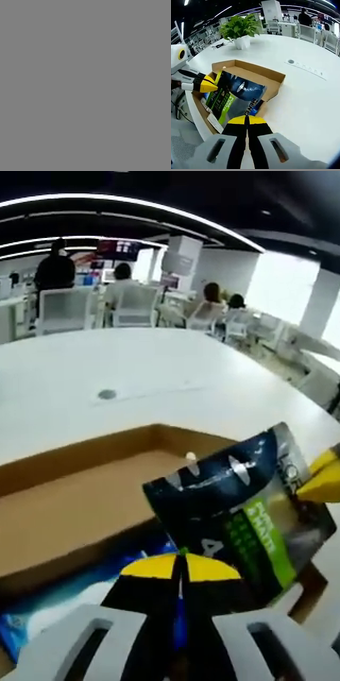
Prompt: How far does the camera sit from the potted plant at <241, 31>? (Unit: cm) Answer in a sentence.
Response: It's about 48.5 centimeters away.

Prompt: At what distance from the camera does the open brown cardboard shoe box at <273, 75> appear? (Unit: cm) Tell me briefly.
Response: About 31.3 centimeters from the camera.

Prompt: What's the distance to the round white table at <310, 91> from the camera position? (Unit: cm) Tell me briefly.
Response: About 26.2 centimeters from the camera.

